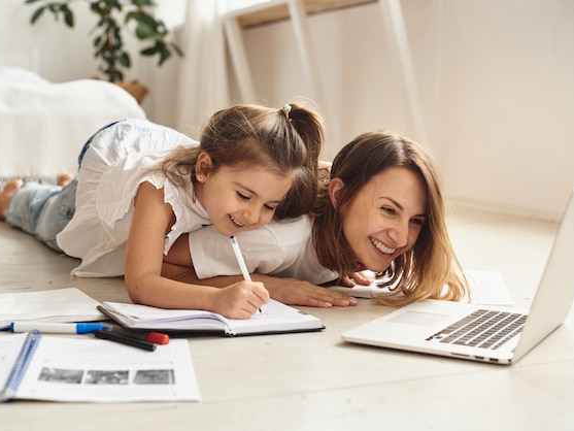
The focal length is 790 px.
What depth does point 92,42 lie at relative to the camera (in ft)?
16.0

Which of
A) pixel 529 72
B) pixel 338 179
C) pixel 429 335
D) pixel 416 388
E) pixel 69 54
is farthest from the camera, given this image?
pixel 69 54

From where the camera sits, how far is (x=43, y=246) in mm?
2000

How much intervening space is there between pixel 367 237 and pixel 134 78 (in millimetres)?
3855

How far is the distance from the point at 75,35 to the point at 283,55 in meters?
1.48

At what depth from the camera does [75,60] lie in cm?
483

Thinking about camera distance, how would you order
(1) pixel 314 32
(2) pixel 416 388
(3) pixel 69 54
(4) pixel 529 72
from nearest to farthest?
(2) pixel 416 388 < (4) pixel 529 72 < (1) pixel 314 32 < (3) pixel 69 54

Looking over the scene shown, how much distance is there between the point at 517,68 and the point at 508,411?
2.09m

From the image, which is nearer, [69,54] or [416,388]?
[416,388]

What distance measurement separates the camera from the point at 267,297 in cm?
118

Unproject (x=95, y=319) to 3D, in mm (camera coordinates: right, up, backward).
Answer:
(-292, -158, -1191)

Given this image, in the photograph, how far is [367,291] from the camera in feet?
5.03

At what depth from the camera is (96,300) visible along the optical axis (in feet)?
4.49

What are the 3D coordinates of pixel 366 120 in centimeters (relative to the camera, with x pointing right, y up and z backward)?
(36, 43, -353)

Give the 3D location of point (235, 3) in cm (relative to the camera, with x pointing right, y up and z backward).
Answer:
(-27, 110, -407)

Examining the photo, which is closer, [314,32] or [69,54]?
[314,32]

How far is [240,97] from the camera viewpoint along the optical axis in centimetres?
429

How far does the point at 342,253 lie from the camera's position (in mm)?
1455

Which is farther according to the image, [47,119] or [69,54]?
[69,54]

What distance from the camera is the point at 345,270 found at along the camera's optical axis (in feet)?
4.84

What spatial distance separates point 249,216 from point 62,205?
2.57 ft

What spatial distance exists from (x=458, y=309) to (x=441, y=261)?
10cm

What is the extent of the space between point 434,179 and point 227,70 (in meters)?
3.08
